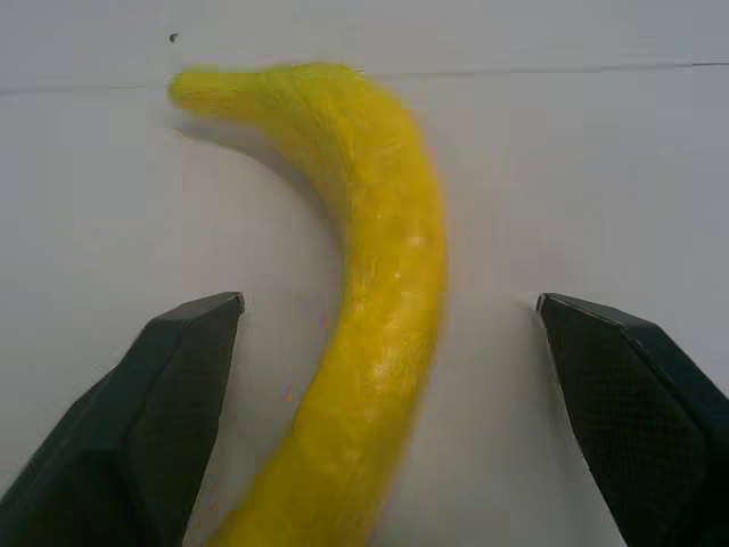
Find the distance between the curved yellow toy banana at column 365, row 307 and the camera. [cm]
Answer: That's 7.4cm.
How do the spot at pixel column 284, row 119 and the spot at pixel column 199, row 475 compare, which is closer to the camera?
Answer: The spot at pixel column 199, row 475, by the look of it.
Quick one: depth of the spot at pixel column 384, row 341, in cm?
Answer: It's about 7.1cm away.
